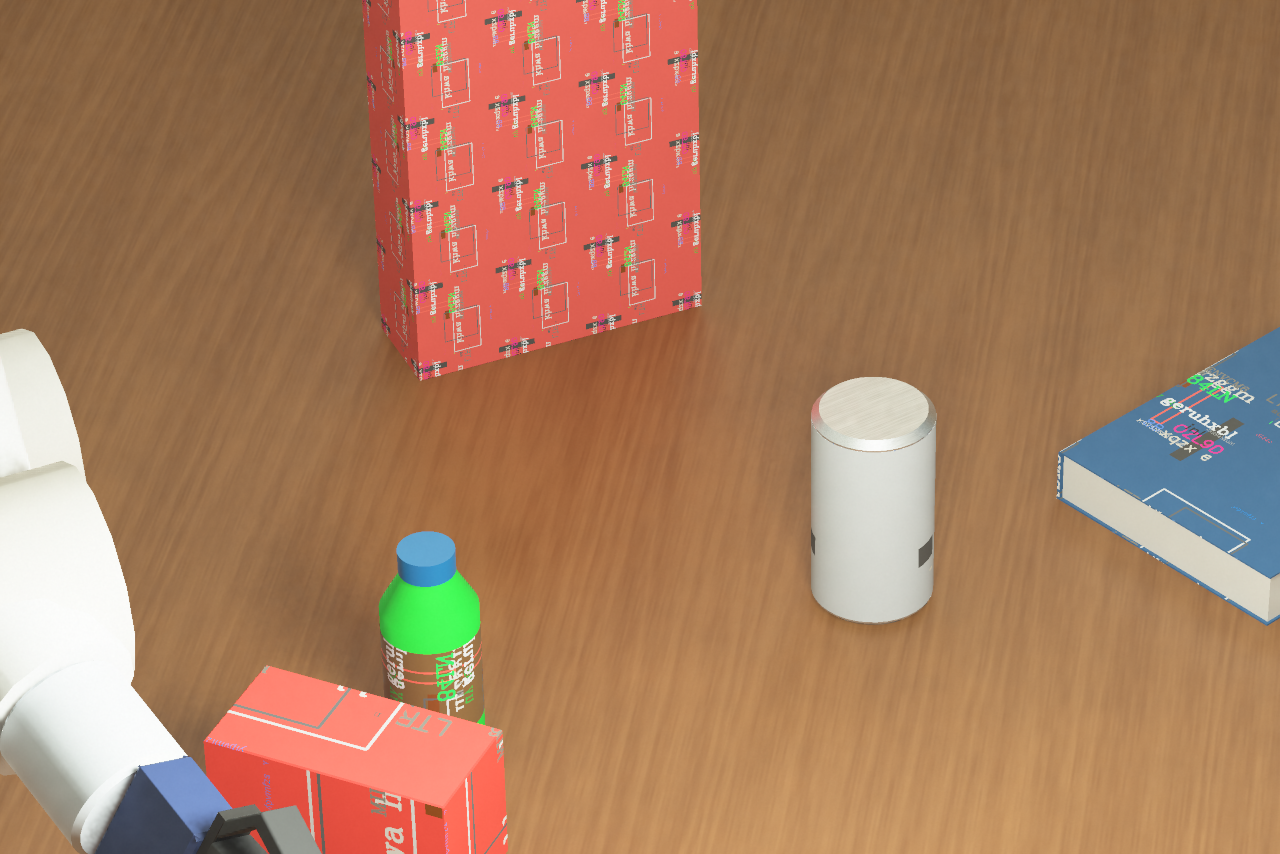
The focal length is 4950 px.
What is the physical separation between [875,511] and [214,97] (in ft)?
2.242

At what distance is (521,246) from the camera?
2.830 meters

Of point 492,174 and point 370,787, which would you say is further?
point 492,174

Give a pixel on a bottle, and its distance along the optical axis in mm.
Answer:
(432, 631), 2523 mm

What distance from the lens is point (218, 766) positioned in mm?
2469

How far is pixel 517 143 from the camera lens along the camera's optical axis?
278.9 cm

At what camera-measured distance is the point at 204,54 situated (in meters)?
3.152

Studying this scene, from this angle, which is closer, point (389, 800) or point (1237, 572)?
point (389, 800)

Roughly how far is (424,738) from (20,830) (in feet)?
0.747

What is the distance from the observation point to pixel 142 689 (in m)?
2.625

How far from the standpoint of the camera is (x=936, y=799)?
8.328 feet

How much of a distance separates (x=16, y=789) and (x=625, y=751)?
12.42 inches

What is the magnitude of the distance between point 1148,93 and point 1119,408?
0.342m

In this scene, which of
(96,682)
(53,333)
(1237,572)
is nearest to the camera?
(96,682)

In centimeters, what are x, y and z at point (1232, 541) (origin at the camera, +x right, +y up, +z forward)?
(31.8, -6.1, 265.8)

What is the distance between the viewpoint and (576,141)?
280.6 centimetres

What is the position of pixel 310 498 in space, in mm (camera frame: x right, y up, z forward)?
(-184, -40, 2761)

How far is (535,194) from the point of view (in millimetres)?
2814
